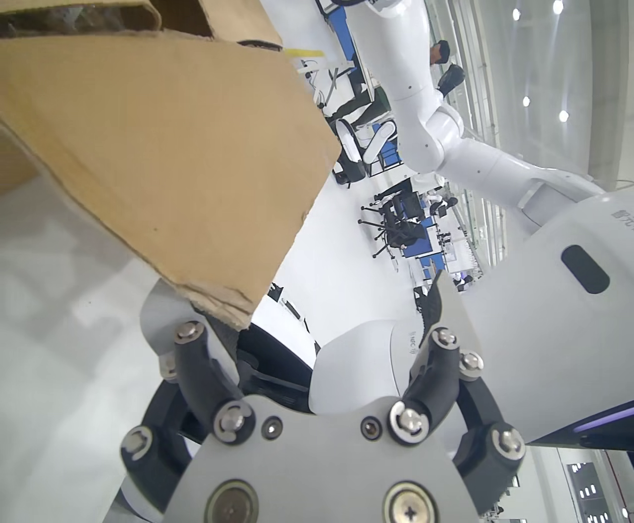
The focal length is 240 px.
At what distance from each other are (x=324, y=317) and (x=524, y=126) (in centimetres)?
709.0

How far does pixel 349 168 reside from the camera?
2645mm

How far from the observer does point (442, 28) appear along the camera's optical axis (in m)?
4.662

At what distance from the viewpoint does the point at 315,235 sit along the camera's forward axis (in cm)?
214.7

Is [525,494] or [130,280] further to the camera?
[525,494]

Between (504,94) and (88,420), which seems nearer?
(88,420)

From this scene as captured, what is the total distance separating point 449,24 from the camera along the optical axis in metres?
4.560

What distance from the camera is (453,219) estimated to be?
5.397 m

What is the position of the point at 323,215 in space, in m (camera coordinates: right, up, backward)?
(0.015, 0.473, -2.390)

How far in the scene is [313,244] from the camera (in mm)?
2074

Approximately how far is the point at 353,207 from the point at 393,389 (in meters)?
3.034

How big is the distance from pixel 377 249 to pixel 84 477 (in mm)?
3712

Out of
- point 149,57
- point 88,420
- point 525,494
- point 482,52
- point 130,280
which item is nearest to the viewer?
point 149,57

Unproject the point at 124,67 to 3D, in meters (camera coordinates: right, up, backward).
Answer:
(-0.085, 0.084, -0.093)

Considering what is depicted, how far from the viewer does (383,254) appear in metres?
3.944

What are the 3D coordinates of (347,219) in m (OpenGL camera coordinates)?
(0.317, 0.526, -2.934)

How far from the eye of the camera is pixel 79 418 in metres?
0.160

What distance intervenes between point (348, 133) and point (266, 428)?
9.599ft

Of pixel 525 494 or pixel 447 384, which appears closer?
pixel 447 384

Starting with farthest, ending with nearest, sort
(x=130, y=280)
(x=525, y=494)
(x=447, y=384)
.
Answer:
(x=525, y=494)
(x=130, y=280)
(x=447, y=384)

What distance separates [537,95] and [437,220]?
3489 mm

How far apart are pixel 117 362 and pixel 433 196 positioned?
17.705 feet

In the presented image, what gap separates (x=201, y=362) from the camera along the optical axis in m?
0.072
